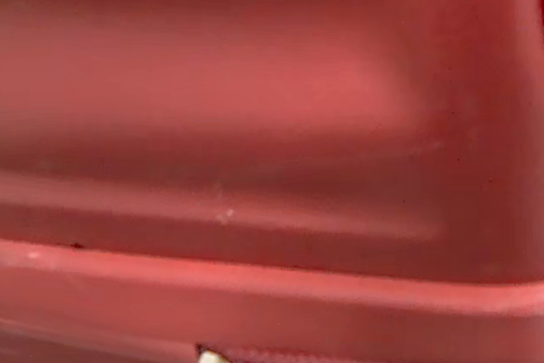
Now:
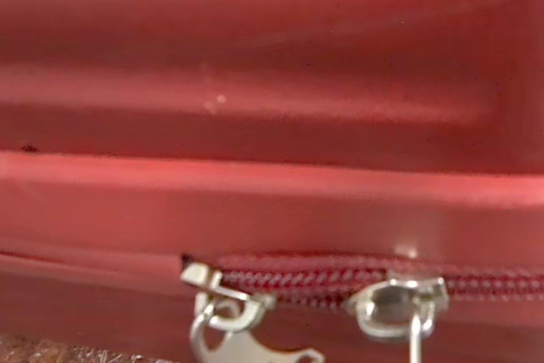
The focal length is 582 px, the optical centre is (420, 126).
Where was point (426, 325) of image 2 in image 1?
moved
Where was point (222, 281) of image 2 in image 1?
moved
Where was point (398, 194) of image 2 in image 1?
moved
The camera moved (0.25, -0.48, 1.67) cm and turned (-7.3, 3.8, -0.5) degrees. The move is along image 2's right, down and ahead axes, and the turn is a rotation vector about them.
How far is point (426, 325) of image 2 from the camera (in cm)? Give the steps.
Match in image 1: it moved, so can't triangulate
Estimated depth ≈ 10.1 cm
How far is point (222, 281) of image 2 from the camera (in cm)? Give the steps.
Match in image 1: it moved, so can't triangulate
Estimated depth ≈ 10.7 cm
